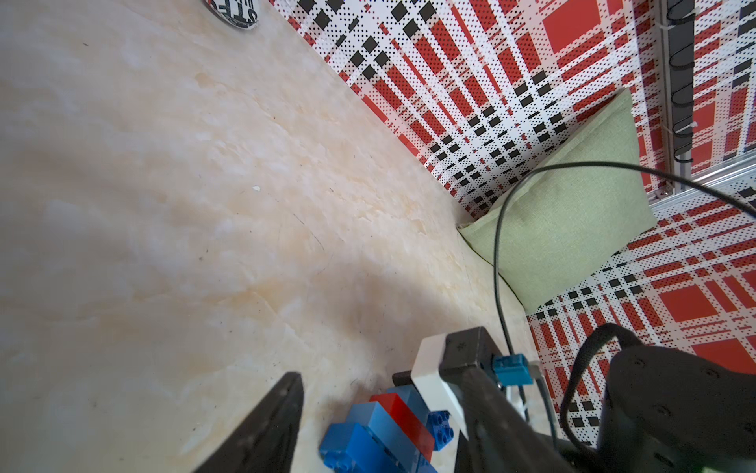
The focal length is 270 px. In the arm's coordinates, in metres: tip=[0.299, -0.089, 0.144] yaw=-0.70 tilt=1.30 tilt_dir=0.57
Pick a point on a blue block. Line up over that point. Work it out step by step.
Blue block: at (350, 450)
Going straight down, the gripper lands at: (222, 422)
Offset right in the picture ≈ 0.081 m
Offset up in the picture ≈ -0.012 m
Picture right, in the arm's axes = (cos(yaw), sin(yaw)) = (cos(-0.70), sin(-0.70)) = (0.765, -0.644)
Picture up, in the arm's axes = (-sin(yaw), cos(yaw)) = (0.644, 0.765)
Move = offset right * picture right + offset up * picture up = 0.081 * (0.765, -0.644) + (-0.012) * (0.644, 0.765) = (0.054, -0.061) m
New position = tip + move = (0.299, -0.089) + (0.054, -0.061) = (0.353, -0.150) m
Distance to move = sqrt(0.054^2 + (-0.061)^2) = 0.081 m
Lined up before moving (within 0.02 m)? 0.081 >= 0.02, so no
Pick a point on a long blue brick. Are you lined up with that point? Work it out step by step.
Long blue brick: at (408, 393)
Going straight down, the gripper lands at: (222, 422)
Offset right in the picture ≈ 0.145 m
Offset up in the picture ≈ 0.031 m
Picture right, in the arm's axes = (cos(yaw), sin(yaw)) = (cos(-0.70), sin(-0.70)) = (0.765, -0.644)
Picture up, in the arm's axes = (-sin(yaw), cos(yaw)) = (0.644, 0.765)
Move = offset right * picture right + offset up * picture up = 0.145 * (0.765, -0.644) + 0.031 * (0.644, 0.765) = (0.131, -0.070) m
New position = tip + move = (0.299, -0.089) + (0.131, -0.070) = (0.430, -0.159) m
Distance to move = sqrt(0.131^2 + (-0.070)^2) = 0.149 m
Lined up (within 0.02 m)? 0.149 >= 0.02, so no
